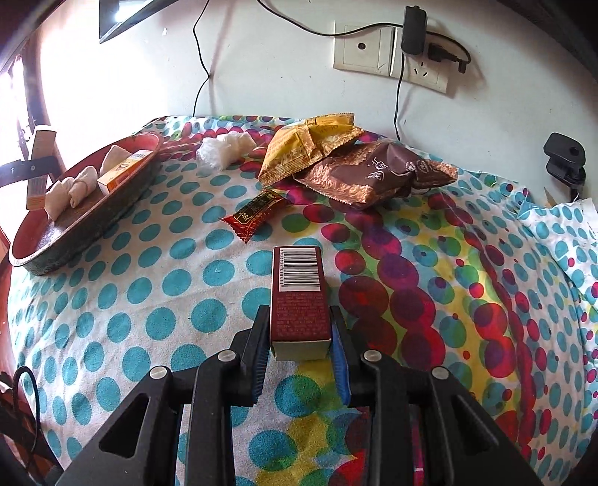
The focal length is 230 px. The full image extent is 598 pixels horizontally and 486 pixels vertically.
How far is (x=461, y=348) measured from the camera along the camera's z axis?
0.117 m

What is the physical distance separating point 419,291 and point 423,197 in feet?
0.426

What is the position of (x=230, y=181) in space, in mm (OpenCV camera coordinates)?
(-78, -83, 245)

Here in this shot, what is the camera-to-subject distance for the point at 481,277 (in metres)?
0.147

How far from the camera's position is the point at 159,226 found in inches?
7.70

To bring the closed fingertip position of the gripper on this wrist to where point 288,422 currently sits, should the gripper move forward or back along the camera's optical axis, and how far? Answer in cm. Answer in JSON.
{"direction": "back", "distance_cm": 3.2}

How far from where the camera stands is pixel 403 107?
26.5cm

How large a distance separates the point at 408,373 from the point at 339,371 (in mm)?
27

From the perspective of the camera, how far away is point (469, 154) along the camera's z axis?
0.264m

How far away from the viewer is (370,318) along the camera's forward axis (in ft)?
0.452

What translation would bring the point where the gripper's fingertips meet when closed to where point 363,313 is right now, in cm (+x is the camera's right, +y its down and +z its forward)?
(4.1, 0.1, 1.1)

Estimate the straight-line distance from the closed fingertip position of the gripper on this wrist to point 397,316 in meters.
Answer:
0.065

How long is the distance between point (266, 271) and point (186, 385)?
0.106 meters

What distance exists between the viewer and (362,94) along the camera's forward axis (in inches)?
10.82

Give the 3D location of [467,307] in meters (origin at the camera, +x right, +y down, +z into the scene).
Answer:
(0.129, 0.041, 0.138)

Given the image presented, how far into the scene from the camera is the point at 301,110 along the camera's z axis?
0.330 m

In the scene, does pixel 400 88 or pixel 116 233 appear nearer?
pixel 116 233

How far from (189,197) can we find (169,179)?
0.228 feet

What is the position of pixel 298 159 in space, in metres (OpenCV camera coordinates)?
(0.000, -0.095, 0.218)

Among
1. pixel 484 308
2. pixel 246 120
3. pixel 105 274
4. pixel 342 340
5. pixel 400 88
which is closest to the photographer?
pixel 342 340

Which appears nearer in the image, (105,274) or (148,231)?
(105,274)

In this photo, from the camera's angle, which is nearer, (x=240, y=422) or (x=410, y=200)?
(x=240, y=422)

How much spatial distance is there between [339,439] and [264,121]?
421 mm

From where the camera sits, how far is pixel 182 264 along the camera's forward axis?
16.6 cm

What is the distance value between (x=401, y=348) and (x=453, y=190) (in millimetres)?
238

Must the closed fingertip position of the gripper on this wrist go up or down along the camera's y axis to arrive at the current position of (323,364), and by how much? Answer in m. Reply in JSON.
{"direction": "down", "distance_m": 0.026}

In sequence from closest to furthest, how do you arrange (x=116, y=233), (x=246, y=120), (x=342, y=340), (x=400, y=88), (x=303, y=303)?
(x=342, y=340) → (x=303, y=303) → (x=116, y=233) → (x=400, y=88) → (x=246, y=120)
